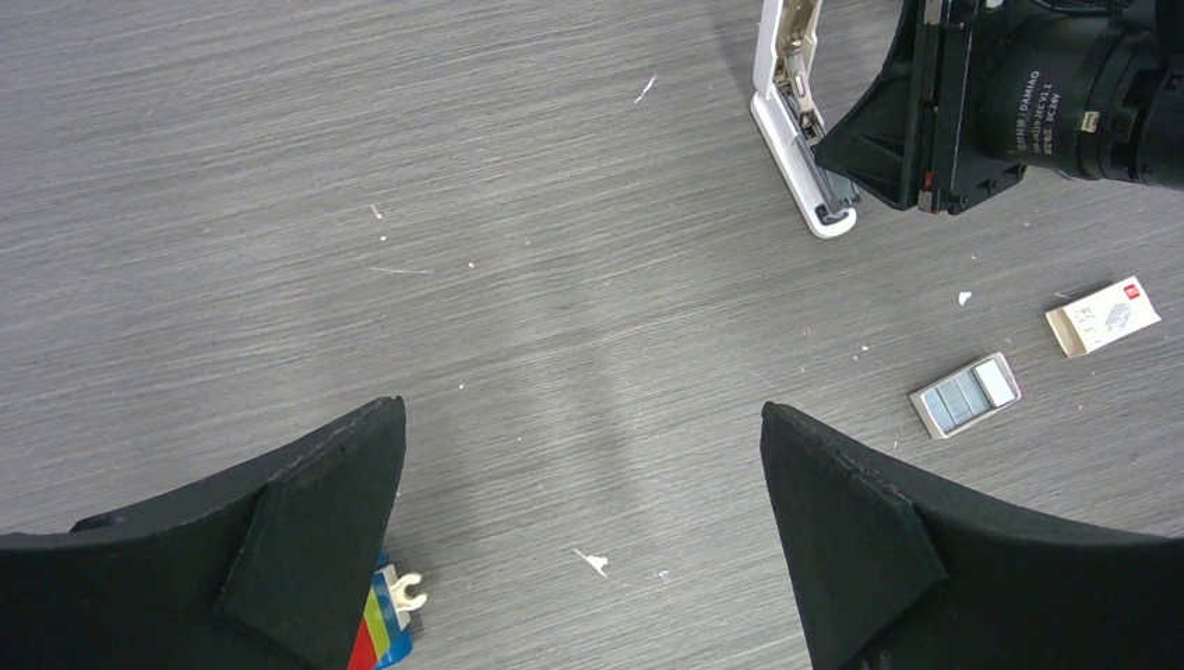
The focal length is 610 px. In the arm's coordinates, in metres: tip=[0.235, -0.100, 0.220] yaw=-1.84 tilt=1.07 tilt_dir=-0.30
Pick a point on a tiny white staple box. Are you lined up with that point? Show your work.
Tiny white staple box: pixel (1112, 313)
Going straight down, the gripper lands at: (567, 438)
Error right in the picture ~ 0.330 m
Error up in the picture ~ 0.075 m
Picture right, in the arm's axes = (cos(yaw), sin(yaw)) = (cos(-1.84), sin(-1.84)) = (-0.266, -0.964)
Picture up, in the arm's axes = (-sin(yaw), cos(yaw)) = (0.964, -0.266)
Move = error right * picture right + error up * picture up = 0.330 * (-0.266, -0.964) + 0.075 * (0.964, -0.266) = (-0.015, -0.338) m
Goal = tip + move = (0.235, -0.100) + (-0.015, -0.338) = (0.220, -0.438) m
Distance to move = sqrt((-0.015)**2 + (-0.338)**2) = 0.338 m
Lined up (within 0.02 m)? 0.338 >= 0.02, so no
